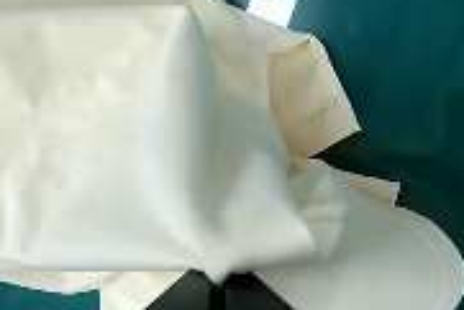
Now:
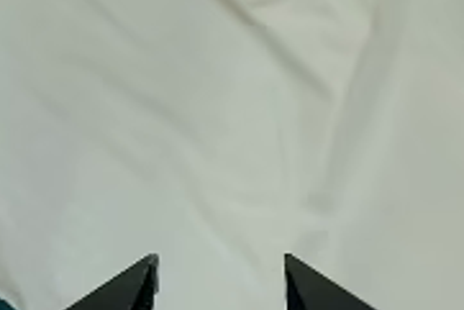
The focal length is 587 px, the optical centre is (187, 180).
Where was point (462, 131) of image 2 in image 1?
out of view
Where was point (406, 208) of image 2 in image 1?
out of view
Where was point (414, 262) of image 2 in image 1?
out of view
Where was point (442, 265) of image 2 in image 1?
out of view
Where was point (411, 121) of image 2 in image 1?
out of view
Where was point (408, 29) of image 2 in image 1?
out of view
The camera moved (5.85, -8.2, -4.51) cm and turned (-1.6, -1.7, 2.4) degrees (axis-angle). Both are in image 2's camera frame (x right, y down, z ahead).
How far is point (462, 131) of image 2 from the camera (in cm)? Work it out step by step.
In image 1: out of view, so can't triangulate
Depth by eye ≈ 31.4 cm
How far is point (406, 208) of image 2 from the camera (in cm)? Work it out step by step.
In image 1: out of view, so can't triangulate
Depth by eye ≈ 33.2 cm
